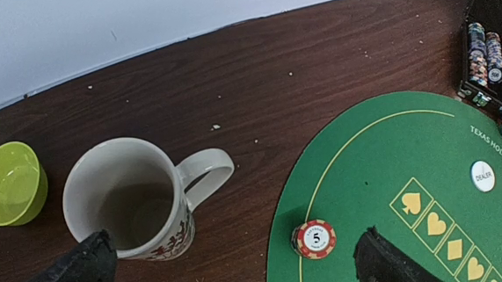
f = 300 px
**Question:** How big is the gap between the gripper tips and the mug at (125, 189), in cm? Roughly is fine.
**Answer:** Around 21 centimetres, I'd say.

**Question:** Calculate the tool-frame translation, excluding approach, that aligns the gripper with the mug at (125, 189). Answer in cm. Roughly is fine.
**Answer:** The gripper should go 11 centimetres left and 11 centimetres down.

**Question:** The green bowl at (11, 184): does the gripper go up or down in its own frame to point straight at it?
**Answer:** Move down.

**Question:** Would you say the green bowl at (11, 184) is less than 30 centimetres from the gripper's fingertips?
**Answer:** no

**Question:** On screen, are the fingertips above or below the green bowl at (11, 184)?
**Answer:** In the photo, the fingertips are below the green bowl at (11, 184).

